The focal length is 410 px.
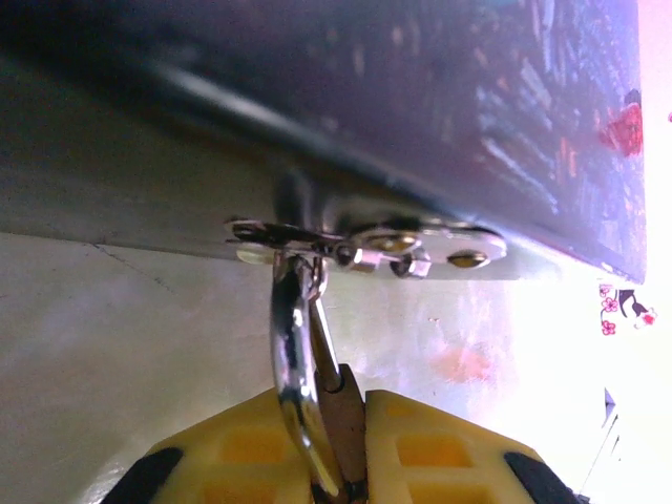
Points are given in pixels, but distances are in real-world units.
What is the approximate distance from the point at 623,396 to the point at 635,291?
0.475ft

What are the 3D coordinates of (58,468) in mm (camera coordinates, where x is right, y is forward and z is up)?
(-57, 84, -45)

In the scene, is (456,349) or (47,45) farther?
(456,349)

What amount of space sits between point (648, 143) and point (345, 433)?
0.615 metres

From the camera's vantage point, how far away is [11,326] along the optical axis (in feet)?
0.259

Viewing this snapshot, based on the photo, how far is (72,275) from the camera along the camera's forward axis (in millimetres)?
87

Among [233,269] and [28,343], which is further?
[233,269]

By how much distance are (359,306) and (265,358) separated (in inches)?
1.85

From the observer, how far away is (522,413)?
0.944ft

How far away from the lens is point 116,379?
0.304 ft

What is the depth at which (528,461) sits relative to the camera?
6.0 cm

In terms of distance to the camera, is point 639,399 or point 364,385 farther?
point 639,399

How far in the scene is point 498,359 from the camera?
0.845 ft

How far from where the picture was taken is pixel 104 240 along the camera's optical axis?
8.6 centimetres

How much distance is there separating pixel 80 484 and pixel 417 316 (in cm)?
13.8

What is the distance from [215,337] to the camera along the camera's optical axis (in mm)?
112

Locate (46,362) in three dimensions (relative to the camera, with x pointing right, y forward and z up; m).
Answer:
(-0.059, 0.083, -0.023)

